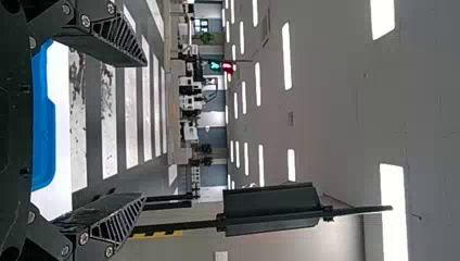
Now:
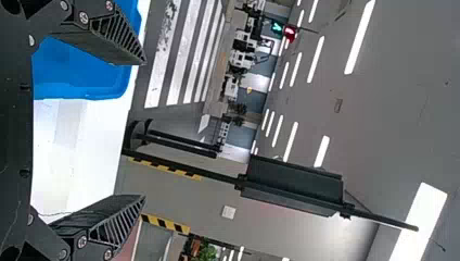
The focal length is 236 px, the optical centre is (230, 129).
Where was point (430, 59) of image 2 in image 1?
[345, 59]
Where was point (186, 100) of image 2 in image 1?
[146, 157]
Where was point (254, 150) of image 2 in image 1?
[231, 185]
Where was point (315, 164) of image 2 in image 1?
[289, 179]
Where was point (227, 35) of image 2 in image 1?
[171, 84]
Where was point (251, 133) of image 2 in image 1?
[223, 168]
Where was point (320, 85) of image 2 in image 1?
[269, 105]
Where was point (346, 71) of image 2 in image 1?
[286, 86]
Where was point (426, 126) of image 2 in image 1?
[365, 114]
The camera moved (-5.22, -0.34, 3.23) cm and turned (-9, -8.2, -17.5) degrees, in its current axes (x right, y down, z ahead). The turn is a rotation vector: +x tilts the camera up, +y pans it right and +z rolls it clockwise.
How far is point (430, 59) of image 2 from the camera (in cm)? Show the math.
Match in image 1: (345, 59)
Lens distortion: small
Without the rotation = (345, 59) rotated by (9, 8.2, 17.5) degrees = (422, 58)
Shift in x = 422 - 430 = -8 px, too small to triangulate
Depth ~ 225.2 cm
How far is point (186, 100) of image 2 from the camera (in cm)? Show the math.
Match in image 1: (146, 157)
Lens distortion: small
Without the rotation = (146, 157) rotated by (9, 8.2, 17.5) degrees = (183, 99)
Shift in x = 183 - 186 = -3 px, too small to triangulate
Depth ~ 407.1 cm
